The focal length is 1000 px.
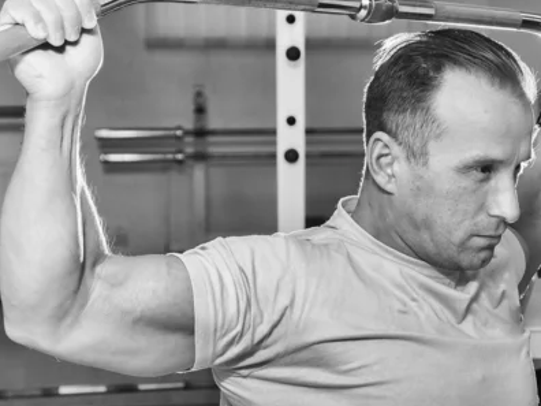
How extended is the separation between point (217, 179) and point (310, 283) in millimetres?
5139

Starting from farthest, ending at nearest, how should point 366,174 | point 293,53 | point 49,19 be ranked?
point 293,53, point 366,174, point 49,19

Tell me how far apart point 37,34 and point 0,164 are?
5476 millimetres

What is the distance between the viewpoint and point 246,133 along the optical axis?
5.62 meters

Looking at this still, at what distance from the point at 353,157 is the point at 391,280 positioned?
506cm

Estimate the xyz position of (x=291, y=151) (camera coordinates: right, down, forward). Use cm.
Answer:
(6, -15, 283)

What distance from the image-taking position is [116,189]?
240 inches

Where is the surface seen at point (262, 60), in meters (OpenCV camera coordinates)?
(-0.05, -0.87, 6.15)

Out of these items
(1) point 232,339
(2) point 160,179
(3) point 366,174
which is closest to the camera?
(1) point 232,339

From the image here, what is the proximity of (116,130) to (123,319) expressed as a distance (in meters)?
4.67

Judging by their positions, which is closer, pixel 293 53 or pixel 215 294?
pixel 215 294

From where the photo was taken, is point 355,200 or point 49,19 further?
point 355,200

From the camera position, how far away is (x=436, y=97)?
3.27 ft

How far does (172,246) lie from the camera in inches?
237

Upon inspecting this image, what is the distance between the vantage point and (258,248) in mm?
999

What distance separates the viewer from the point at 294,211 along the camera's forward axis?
2828 mm

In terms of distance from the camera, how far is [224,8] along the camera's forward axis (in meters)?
6.02

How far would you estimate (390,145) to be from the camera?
3.38 feet

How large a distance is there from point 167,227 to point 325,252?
5130 mm

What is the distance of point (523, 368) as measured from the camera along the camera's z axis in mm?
1081

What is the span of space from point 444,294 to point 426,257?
0.14 feet

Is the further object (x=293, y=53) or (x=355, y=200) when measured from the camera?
(x=293, y=53)

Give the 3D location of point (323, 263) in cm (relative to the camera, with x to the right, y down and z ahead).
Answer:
(5, 6, 103)
